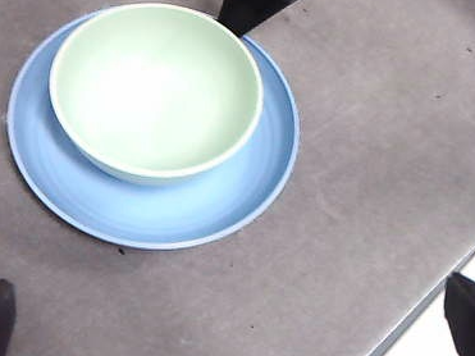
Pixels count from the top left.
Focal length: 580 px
Would the gripper have to move left or right to meet the pale green bowl @ (156, 89)?
Left

Does the end effector need a leftward or rightward shift to align with the wide blue plate @ (197, 210)?
Left

How far away along the pointing direction is the wide blue plate @ (197, 210) from the gripper fingertips? A rough figure will do.
About 26 centimeters

How much approach distance remains between the fingertips and the pale green bowl @ (156, 89)? A rough figure will do.
About 33 centimeters

